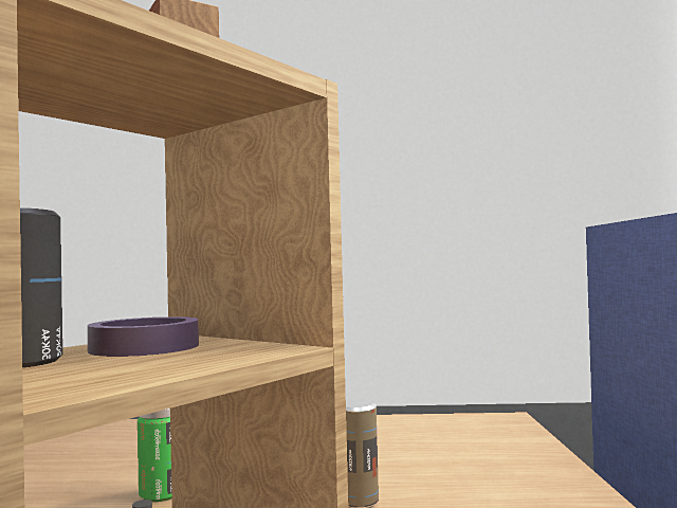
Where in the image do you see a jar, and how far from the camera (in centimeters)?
(154, 456), 77.9 centimeters

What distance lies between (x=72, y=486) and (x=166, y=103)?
64.4 centimetres

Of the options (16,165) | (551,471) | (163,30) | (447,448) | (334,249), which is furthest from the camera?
(447,448)

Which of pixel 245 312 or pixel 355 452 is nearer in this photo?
pixel 245 312

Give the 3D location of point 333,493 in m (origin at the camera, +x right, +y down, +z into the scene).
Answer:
(-0.004, 0.209, 0.492)

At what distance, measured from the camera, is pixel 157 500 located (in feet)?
2.56

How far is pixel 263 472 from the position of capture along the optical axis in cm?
54.4

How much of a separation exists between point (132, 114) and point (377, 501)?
56.5cm

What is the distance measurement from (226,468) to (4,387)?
13.22 inches

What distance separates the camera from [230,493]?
573 millimetres

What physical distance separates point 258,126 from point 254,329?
19.7 cm

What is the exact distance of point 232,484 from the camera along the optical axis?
0.57 m

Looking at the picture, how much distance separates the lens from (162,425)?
78.2cm

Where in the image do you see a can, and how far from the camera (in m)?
(362, 453), 0.739 m

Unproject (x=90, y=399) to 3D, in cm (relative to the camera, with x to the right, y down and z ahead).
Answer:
(-14.0, 8.2, 31.9)

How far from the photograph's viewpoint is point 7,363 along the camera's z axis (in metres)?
0.28

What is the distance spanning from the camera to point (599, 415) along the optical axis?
3.824 feet

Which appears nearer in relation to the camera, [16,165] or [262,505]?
[16,165]

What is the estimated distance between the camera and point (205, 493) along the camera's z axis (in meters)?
0.60
